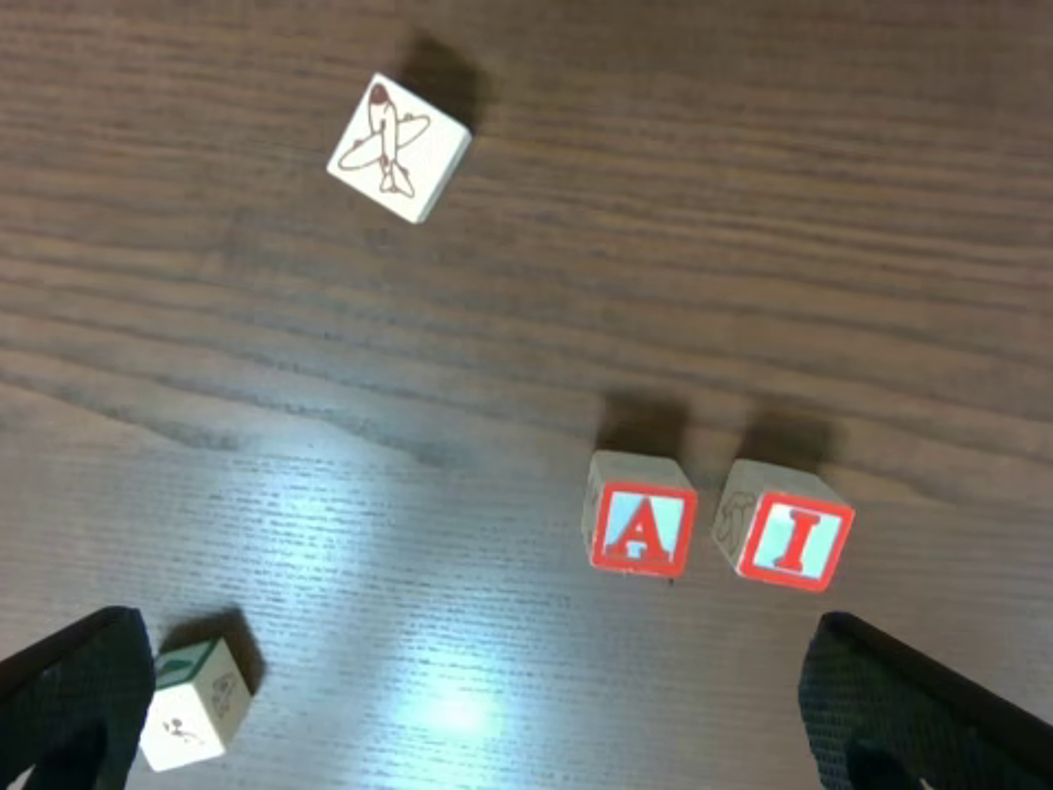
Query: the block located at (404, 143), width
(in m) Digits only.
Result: 0.031
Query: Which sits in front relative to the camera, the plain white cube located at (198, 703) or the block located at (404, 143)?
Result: block
